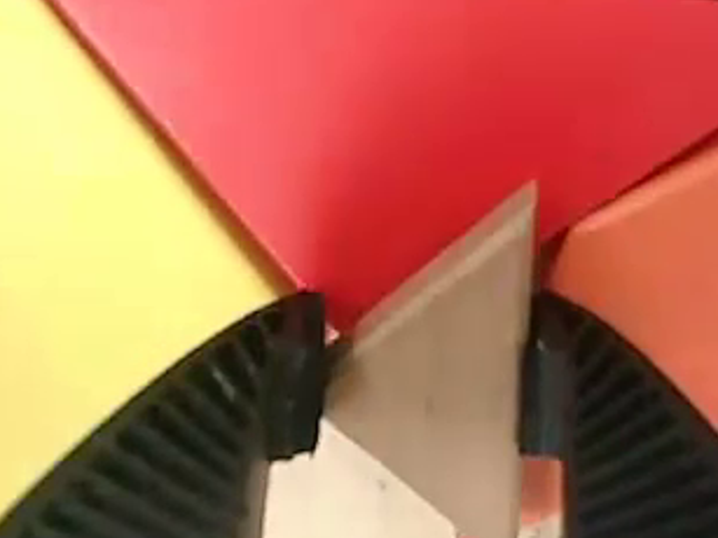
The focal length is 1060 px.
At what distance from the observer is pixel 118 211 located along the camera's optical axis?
0.450 feet

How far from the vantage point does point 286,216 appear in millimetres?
135

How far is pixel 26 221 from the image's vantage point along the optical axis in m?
0.139

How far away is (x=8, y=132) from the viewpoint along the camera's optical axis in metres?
0.134

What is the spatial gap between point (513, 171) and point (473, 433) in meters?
0.032

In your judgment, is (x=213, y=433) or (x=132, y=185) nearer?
(x=213, y=433)

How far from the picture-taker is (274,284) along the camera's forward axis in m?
0.139

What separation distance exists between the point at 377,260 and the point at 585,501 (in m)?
0.049

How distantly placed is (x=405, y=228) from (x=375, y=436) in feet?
0.085

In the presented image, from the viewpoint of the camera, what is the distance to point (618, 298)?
0.441 feet

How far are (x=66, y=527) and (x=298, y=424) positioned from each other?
1.15 inches

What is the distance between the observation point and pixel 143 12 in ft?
0.415

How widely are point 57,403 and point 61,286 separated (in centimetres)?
1.8

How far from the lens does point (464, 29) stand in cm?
12.2

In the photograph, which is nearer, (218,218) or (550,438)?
(550,438)

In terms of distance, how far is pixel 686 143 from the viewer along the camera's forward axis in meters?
0.125

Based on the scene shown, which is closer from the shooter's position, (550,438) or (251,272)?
(550,438)

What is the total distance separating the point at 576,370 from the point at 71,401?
0.073 metres

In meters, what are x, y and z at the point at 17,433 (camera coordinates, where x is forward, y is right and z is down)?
(0.153, -0.047, 0.022)

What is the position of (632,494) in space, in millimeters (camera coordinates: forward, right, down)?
(96, 24, 20)

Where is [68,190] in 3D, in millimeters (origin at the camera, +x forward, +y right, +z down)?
(137, -37, -10)
